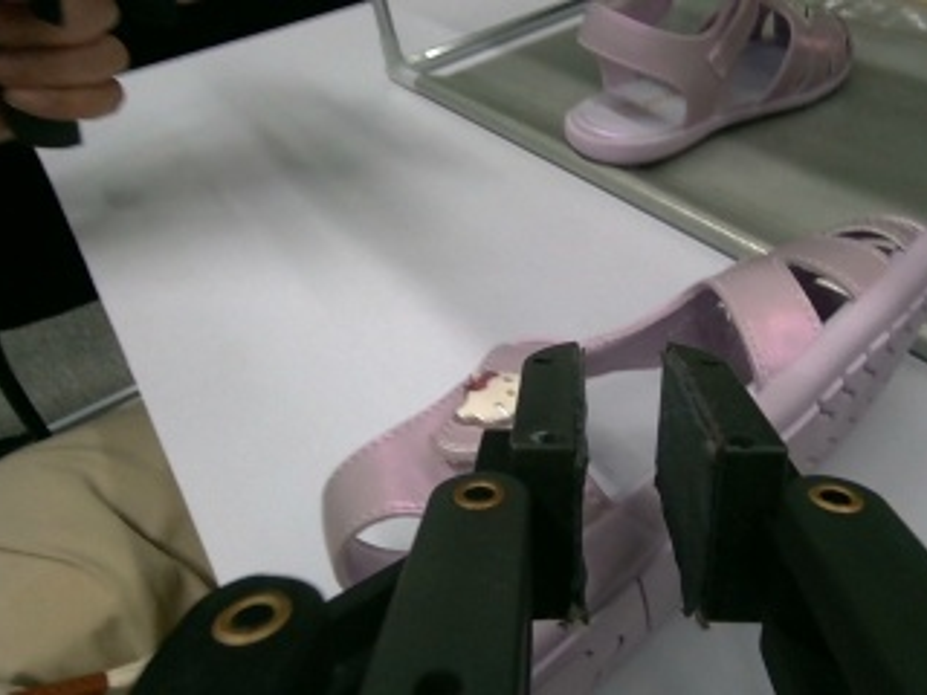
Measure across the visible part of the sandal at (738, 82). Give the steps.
True size ≈ 12.5 cm
Edges: (603, 82), (841, 82)
Size in pixels = 841 − 603 = 238 px
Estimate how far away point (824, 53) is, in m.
0.314
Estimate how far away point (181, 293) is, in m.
0.272
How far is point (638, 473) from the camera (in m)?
0.185
